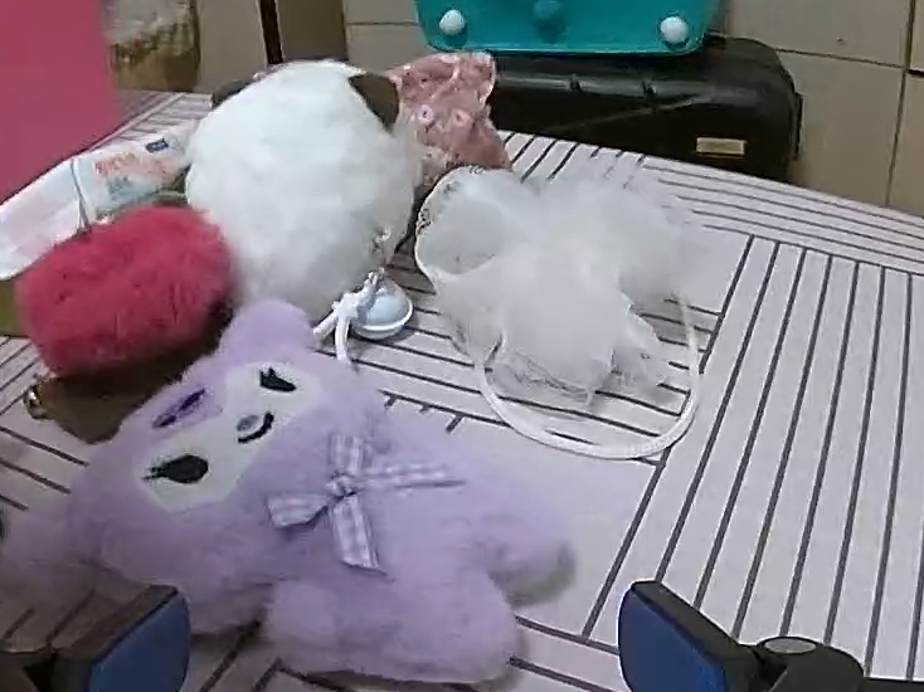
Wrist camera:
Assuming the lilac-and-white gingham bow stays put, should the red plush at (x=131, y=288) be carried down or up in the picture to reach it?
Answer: Down
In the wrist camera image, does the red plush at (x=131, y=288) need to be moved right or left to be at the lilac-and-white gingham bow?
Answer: Right
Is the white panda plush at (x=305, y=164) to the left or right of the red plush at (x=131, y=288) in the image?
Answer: Right
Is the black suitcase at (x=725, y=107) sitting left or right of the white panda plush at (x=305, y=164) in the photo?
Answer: Right
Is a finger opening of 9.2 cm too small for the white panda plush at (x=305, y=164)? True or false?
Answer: False
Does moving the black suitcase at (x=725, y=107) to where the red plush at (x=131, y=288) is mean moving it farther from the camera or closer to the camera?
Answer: Closer
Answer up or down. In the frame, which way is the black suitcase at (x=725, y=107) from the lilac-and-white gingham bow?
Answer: Up
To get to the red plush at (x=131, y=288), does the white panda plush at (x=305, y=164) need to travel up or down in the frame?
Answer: Down
